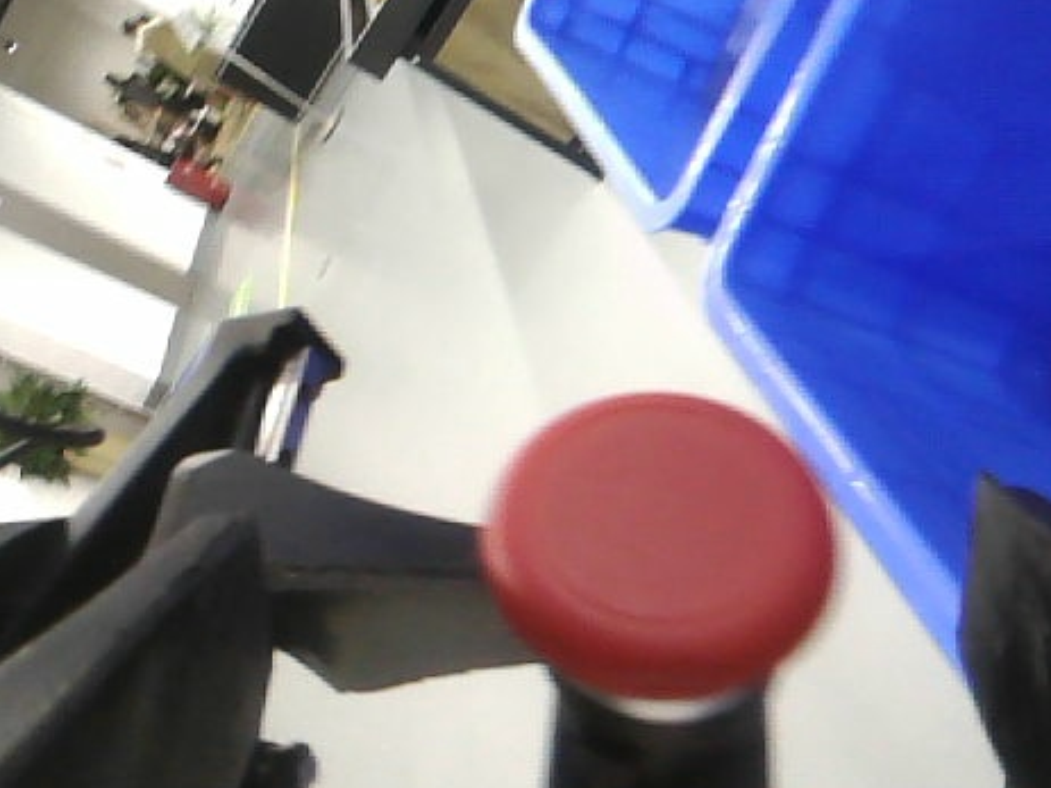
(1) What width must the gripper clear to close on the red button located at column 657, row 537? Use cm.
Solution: 3.7cm
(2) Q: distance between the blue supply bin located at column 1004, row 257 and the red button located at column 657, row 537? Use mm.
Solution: 374mm
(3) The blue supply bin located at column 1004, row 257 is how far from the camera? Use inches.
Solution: 17.9in
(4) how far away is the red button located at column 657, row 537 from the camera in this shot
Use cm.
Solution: 11.8cm
